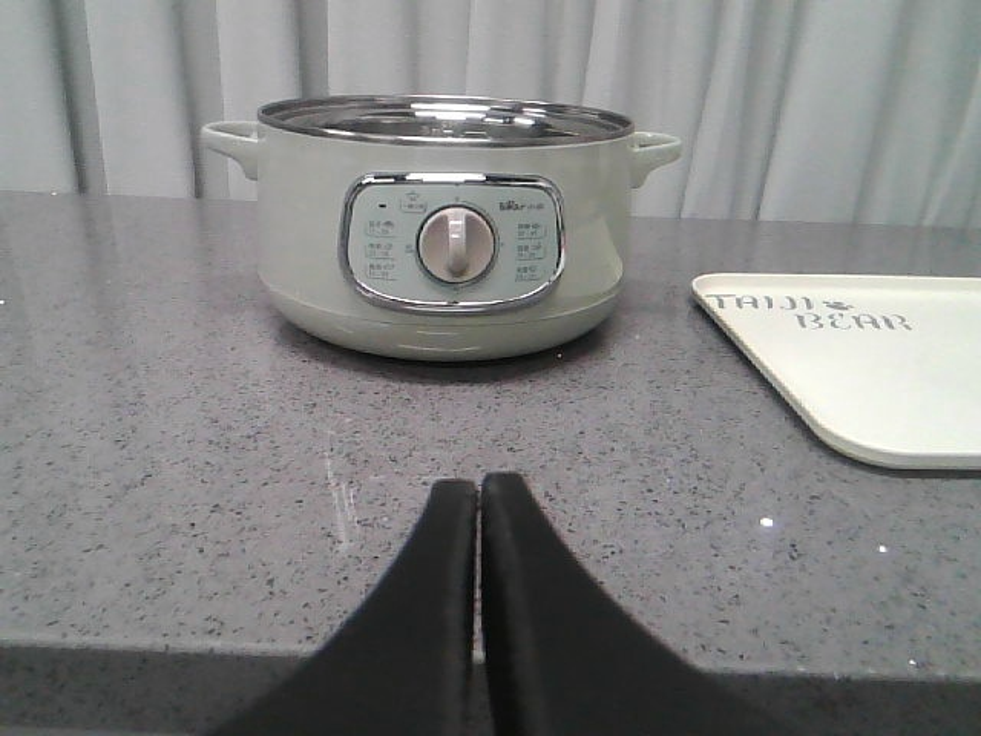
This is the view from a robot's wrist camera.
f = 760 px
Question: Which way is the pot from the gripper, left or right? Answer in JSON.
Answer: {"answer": "left"}

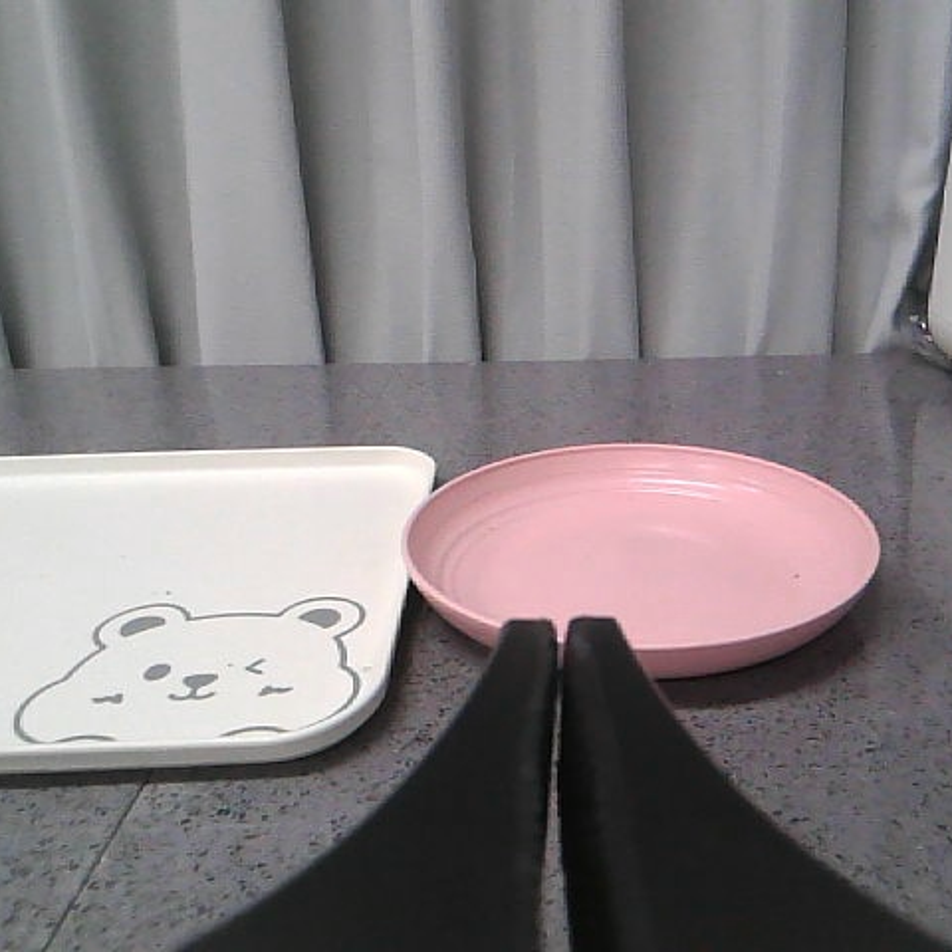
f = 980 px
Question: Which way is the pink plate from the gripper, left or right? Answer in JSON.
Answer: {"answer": "right"}

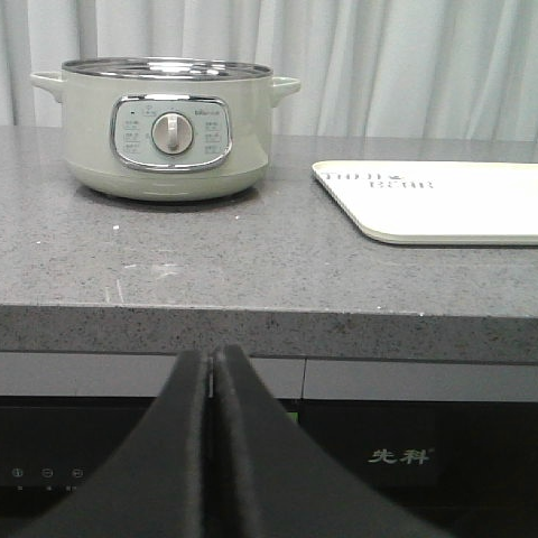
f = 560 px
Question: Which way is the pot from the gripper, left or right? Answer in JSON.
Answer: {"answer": "left"}

